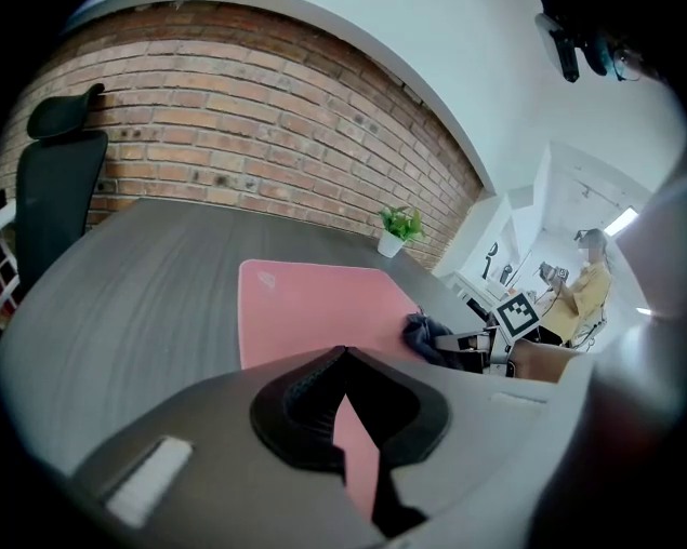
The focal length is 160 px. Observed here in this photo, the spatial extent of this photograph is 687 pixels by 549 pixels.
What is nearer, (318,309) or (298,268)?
(318,309)

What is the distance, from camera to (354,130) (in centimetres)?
47.2

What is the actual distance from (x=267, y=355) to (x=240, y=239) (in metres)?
0.297

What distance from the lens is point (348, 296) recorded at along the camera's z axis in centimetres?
33.7

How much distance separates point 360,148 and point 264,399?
717 millimetres

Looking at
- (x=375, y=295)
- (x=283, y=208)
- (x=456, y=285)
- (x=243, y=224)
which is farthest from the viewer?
(x=456, y=285)

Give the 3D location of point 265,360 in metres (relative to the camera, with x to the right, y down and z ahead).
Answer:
(-0.092, 0.102, 0.171)

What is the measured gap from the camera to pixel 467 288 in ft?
3.191

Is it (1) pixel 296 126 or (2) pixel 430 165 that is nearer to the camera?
(1) pixel 296 126

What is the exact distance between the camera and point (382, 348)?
0.254 meters

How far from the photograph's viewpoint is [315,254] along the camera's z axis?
0.434m

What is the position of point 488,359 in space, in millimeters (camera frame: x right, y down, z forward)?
(239, 143, 199)

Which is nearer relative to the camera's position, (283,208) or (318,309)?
(318,309)

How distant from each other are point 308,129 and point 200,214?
1.416ft

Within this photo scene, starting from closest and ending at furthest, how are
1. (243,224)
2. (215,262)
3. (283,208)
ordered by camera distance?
(215,262) → (243,224) → (283,208)

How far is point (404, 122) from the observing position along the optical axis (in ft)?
1.643

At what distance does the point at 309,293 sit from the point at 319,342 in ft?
0.332

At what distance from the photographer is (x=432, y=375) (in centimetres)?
6.6

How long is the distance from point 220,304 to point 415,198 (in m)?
0.920

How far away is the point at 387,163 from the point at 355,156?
0.524 feet

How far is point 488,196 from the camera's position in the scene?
925 millimetres

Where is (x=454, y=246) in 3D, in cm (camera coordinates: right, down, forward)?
(90.9, -22.2, 116.6)

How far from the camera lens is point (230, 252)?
0.300 metres
